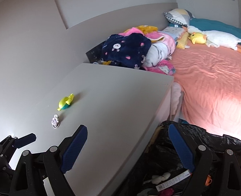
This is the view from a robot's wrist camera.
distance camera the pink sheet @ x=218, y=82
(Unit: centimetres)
53.1 centimetres
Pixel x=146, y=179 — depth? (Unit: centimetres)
34.9 centimetres
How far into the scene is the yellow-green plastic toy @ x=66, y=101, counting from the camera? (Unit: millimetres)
319 millimetres
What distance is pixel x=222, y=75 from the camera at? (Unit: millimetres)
550 millimetres
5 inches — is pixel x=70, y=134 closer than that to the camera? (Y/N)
N
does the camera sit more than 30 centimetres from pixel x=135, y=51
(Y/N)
Y
